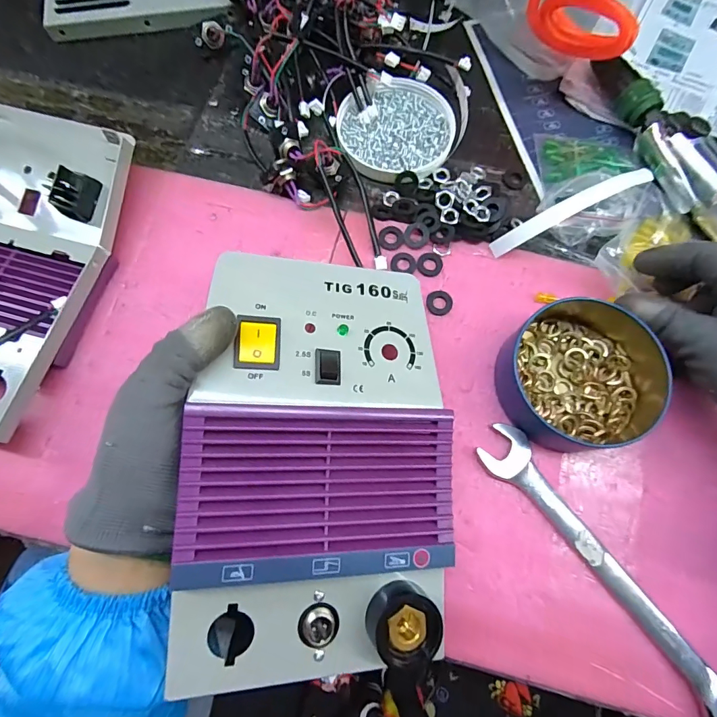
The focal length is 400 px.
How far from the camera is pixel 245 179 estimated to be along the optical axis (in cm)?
34.0

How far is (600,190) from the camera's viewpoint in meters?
0.289

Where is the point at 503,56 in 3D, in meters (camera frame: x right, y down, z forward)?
(0.137, -0.284, 0.380)

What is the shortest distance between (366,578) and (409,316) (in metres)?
0.158

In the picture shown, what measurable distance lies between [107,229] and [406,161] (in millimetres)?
239

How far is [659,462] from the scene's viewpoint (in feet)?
0.896

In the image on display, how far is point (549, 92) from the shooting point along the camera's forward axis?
0.366 meters

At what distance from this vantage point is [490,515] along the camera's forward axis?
0.852ft

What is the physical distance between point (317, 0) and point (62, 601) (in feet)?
1.521

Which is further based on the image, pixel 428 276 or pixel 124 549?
pixel 428 276

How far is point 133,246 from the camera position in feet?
1.026

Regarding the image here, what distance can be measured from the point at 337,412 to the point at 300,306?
0.225 ft

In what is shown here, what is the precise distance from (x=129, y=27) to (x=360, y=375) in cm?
41.3

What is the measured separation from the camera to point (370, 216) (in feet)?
1.026

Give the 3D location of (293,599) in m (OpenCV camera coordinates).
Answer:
(-0.035, 0.128, 0.214)

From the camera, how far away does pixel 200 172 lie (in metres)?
0.344

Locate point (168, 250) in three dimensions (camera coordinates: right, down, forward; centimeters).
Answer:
(-14.8, -8.4, 31.5)

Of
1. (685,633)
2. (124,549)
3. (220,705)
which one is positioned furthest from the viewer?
(220,705)

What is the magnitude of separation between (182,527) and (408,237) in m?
0.247

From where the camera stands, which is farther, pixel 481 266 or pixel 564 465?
pixel 481 266

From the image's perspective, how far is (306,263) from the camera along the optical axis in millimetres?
255

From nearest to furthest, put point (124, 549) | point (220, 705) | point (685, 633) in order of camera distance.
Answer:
point (124, 549)
point (685, 633)
point (220, 705)

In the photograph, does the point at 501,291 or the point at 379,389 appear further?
the point at 501,291
